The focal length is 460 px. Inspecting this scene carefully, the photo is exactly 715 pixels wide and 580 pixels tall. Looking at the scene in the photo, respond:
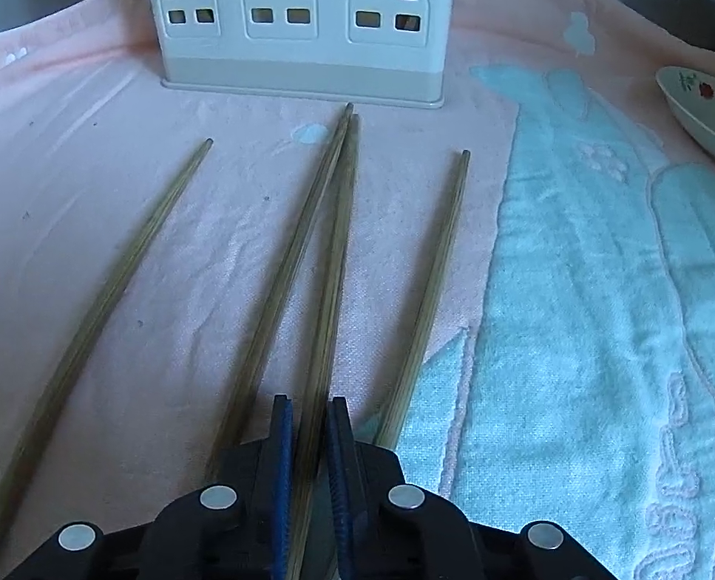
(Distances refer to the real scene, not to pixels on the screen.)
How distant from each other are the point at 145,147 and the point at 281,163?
8.1cm

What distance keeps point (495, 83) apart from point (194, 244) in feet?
0.802

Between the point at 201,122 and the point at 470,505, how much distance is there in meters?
0.232

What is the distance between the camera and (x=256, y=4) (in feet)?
0.726

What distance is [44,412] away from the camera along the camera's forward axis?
119mm

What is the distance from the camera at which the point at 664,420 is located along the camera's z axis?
0.129m

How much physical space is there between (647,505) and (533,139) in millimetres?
203

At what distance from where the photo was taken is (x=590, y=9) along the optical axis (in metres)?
0.323

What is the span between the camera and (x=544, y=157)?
0.230 meters

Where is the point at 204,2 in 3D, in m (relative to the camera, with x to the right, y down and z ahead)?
(-0.087, -0.176, 0.225)

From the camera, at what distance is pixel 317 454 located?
4.61 inches

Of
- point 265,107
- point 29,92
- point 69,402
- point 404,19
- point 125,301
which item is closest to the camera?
point 69,402

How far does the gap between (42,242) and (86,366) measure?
80 millimetres

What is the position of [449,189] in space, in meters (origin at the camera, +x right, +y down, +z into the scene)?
(0.042, -0.046, 0.203)

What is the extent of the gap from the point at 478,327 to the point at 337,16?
186 mm

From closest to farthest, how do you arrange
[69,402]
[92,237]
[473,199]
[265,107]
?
[69,402] → [92,237] → [473,199] → [265,107]

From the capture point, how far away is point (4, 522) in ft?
0.305

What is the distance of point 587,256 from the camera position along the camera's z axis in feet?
0.587

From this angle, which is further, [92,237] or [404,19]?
[404,19]

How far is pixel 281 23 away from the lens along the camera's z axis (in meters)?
0.228

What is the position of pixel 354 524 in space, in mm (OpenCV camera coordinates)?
(0, 40, 70)

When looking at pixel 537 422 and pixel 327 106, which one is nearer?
pixel 537 422
